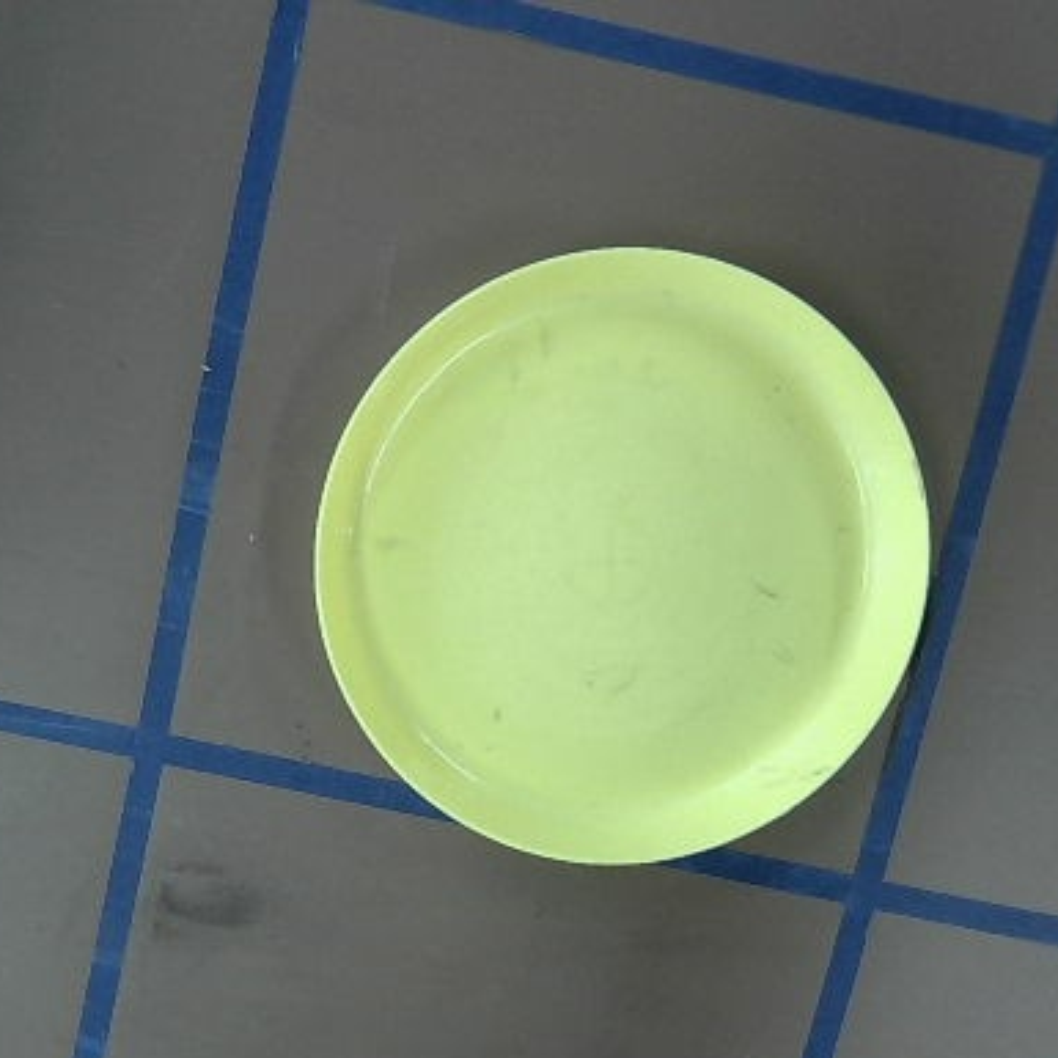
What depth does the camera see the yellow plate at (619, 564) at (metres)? About 0.394 metres
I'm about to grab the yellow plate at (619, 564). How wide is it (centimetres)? About 18.4 centimetres
